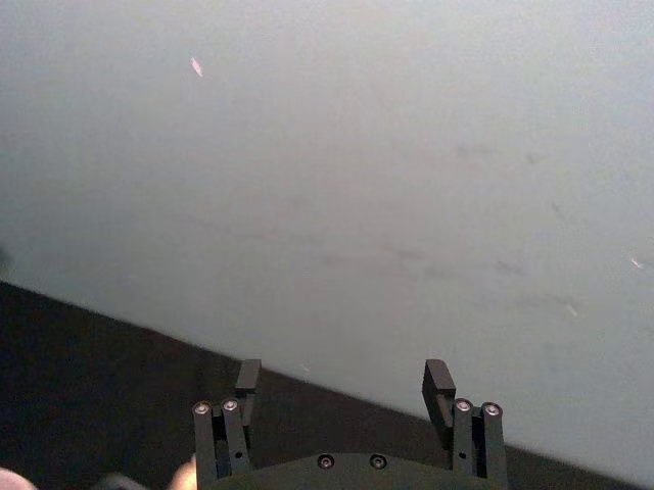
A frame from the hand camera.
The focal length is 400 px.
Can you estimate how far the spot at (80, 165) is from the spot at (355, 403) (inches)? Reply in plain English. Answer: The actual distance between the spot at (355, 403) and the spot at (80, 165) is close to 19.6 in.
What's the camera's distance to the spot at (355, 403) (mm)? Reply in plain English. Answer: The camera sees the spot at (355, 403) at a depth of 453 mm.
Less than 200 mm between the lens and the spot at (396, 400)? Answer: no
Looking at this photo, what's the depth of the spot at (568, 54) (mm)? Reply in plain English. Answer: The z-distance from the camera to the spot at (568, 54) is 307 mm.
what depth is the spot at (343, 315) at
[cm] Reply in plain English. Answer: The spot at (343, 315) is at a depth of 45.4 cm.
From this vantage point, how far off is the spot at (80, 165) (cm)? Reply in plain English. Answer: The camera is separated from the spot at (80, 165) by 57.0 cm.
